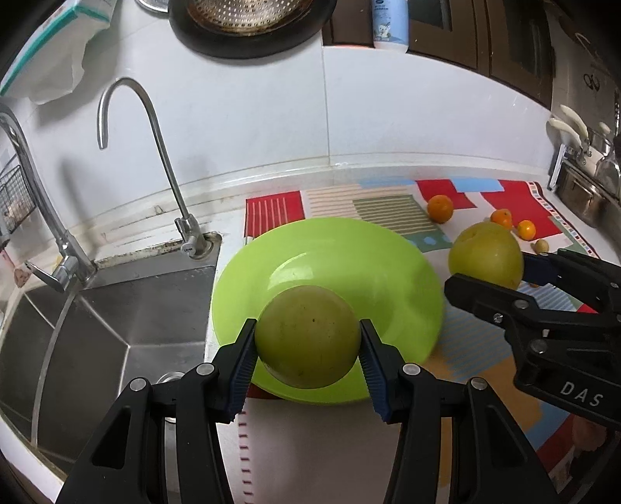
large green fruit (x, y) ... [309, 335]
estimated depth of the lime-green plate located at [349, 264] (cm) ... 25.7
